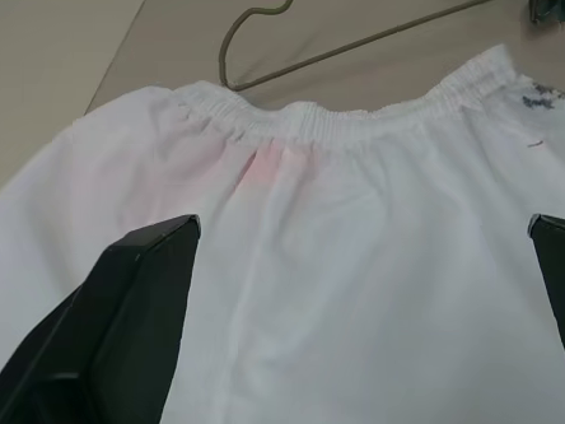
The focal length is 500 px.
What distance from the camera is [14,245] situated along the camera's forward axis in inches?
11.82

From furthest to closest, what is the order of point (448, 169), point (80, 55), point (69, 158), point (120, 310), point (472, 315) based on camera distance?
point (80, 55) > point (69, 158) > point (448, 169) > point (472, 315) > point (120, 310)

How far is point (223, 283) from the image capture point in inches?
10.10

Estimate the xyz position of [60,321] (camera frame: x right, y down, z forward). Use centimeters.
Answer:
(-2.9, 1.4, 6.8)

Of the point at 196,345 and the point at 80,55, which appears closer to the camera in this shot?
the point at 196,345

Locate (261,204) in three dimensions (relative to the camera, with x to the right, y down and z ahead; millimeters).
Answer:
(-12, -4, 283)

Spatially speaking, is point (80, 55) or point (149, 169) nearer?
point (149, 169)

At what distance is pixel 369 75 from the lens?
13.97 inches

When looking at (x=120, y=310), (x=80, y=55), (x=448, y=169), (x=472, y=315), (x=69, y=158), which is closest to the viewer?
(x=120, y=310)

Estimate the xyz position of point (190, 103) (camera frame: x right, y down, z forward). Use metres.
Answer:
(-0.061, -0.072, 0.338)

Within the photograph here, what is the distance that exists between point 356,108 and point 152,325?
0.280m

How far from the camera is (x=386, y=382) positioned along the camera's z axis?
0.207 metres

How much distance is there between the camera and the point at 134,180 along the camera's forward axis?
31.3 cm

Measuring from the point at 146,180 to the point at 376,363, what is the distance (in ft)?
0.583

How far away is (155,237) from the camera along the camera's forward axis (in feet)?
0.285

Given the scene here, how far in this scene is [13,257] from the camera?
0.965ft

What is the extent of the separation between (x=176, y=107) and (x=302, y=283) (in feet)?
0.523

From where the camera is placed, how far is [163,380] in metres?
0.084

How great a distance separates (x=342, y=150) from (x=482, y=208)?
0.088 m

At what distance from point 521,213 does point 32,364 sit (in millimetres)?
227

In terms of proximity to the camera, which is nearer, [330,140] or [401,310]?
[401,310]

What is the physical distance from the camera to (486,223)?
240 millimetres

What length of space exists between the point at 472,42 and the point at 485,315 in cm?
21.8
